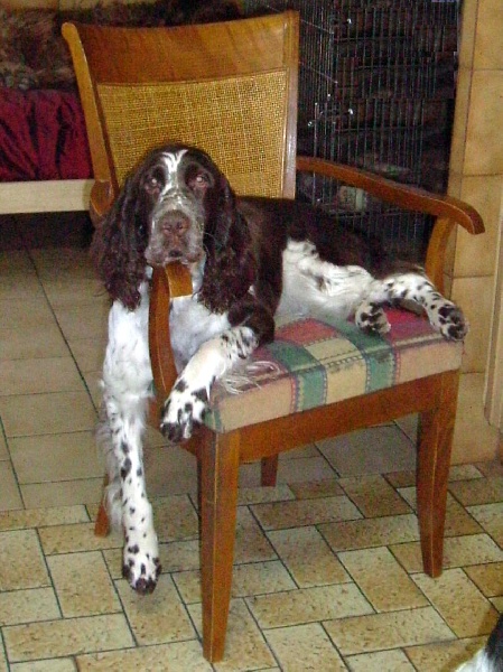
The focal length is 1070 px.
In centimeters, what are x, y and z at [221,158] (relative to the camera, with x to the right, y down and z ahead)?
(-7, -43, 259)

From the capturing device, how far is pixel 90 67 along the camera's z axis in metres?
2.38

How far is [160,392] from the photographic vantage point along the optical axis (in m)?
2.12

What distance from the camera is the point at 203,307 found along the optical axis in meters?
2.25

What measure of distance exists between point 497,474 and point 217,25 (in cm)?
139

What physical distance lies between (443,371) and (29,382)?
64.2 inches

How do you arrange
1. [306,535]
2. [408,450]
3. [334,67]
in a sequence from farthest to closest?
[334,67] > [408,450] > [306,535]

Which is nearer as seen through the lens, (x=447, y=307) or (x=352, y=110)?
(x=447, y=307)

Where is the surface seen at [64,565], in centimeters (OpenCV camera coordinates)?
(-43, 52, 245)

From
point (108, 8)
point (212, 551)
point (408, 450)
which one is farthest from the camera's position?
point (108, 8)

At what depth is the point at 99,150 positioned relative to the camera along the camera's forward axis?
2.35m

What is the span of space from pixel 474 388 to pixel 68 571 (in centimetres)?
119

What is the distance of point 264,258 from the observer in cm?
249

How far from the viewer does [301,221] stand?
8.54ft

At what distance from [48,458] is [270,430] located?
3.57 ft

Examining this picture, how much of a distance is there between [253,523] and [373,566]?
0.33 meters

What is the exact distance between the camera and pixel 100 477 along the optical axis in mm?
2877

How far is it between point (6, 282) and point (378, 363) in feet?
8.55

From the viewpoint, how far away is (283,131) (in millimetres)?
2609

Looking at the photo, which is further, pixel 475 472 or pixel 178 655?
pixel 475 472

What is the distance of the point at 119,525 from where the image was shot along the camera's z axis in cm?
241

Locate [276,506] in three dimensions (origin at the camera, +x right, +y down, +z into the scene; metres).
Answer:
(0.06, 0.43, 2.73)

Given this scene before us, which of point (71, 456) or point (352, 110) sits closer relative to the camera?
point (71, 456)
